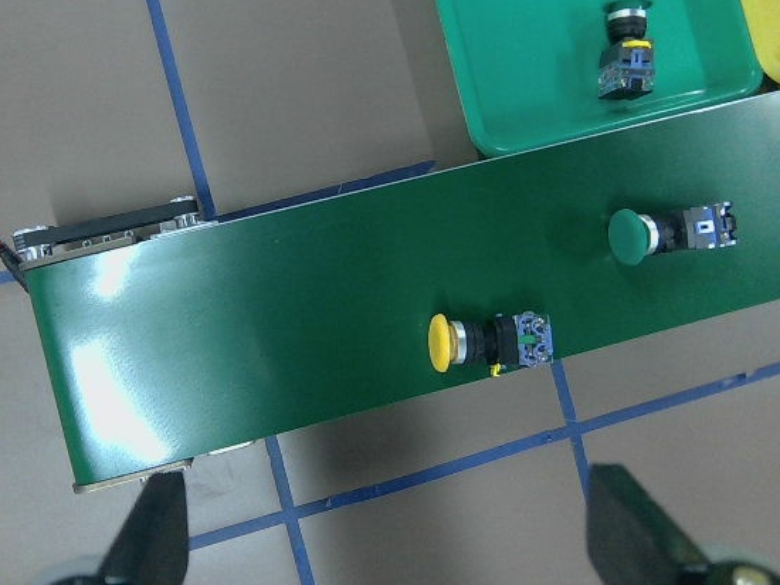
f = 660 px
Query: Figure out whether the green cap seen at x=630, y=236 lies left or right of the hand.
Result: Right.
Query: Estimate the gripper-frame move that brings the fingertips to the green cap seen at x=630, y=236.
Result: 19.0 cm to the right; 3.2 cm up; 29.5 cm forward.
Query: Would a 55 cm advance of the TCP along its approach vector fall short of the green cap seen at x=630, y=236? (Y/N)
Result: N.
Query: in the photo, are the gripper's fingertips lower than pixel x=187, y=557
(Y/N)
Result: N.
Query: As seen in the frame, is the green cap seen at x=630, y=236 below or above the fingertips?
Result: Above.
